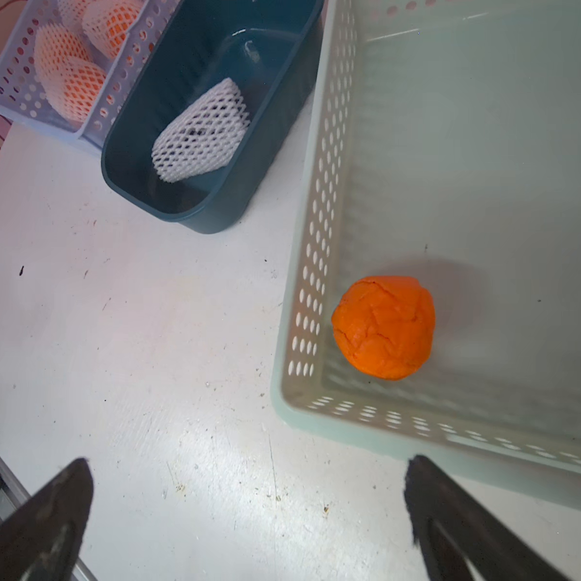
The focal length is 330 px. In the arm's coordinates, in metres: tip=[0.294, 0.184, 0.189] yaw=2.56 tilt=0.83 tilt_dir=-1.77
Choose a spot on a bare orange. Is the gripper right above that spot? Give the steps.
Bare orange: pixel (384, 328)
Going straight down, the gripper lands at: (318, 438)
Error right in the image ≈ 0.039 m
Error up in the image ≈ 0.059 m
Image right, in the arm's axes = (cos(yaw), sin(yaw)) = (cos(2.56), sin(2.56)) = (-0.836, 0.549)
Image up, in the arm's axes = (-sin(yaw), cos(yaw)) = (-0.549, -0.836)
Move = error right × image right + error up × image up = 0.039 × (-0.836, 0.549) + 0.059 × (-0.549, -0.836) = (-0.065, -0.028) m
Target = tip + move = (0.294, 0.184) + (-0.065, -0.028) = (0.229, 0.156) m
Length of the move = √((-0.065)² + (-0.028)²) = 0.071 m
Lined up (within 0.02 m)? 0.071 ≥ 0.02, so no
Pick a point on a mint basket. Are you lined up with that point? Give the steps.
Mint basket: pixel (312, 282)
Going straight down, the gripper lands at: (318, 438)
Error right in the image ≈ -0.007 m
Error up in the image ≈ 0.094 m
Image right, in the arm's axes = (cos(yaw), sin(yaw)) = (cos(2.56), sin(2.56)) = (-0.836, 0.549)
Image up, in the arm's axes = (-sin(yaw), cos(yaw)) = (-0.549, -0.836)
Move = error right × image right + error up × image up = -0.007 × (-0.836, 0.549) + 0.094 × (-0.549, -0.836) = (-0.046, -0.082) m
Target = tip + move = (0.294, 0.184) + (-0.046, -0.082) = (0.248, 0.102) m
Length of the move = √((-0.046)² + (-0.082)²) = 0.094 m
Lined up (within 0.02 m)? 0.094 ≥ 0.02, so no
